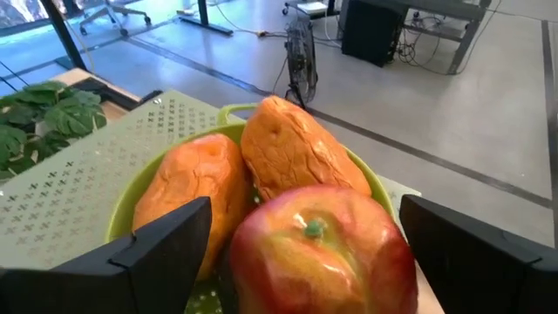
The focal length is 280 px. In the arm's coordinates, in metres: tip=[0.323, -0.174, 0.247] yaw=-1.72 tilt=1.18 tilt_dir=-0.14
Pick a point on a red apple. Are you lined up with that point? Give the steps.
Red apple: pixel (323, 253)
Where the gripper would land if lowered vertically: (312, 204)
Gap right in the picture ≈ 0.000 m
Gap up in the picture ≈ -0.026 m
Picture right, in the arm's axes = (cos(yaw), sin(yaw)) = (cos(-1.72), sin(-1.72)) = (-0.149, -0.989)
Picture up, in the arm's axes = (-sin(yaw), cos(yaw)) = (0.989, -0.149)
Move = gap right * picture right + gap up * picture up = 0.000 * (-0.149, -0.989) + (-0.026) * (0.989, -0.149) = (-0.026, 0.004) m
Target = tip + move = (0.323, -0.174) + (-0.026, 0.004) = (0.297, -0.170) m
Distance to move = sqrt((-0.026)^2 + 0.004^2) = 0.026 m
Lined up (within 0.02 m)? 0.026 >= 0.02, so no
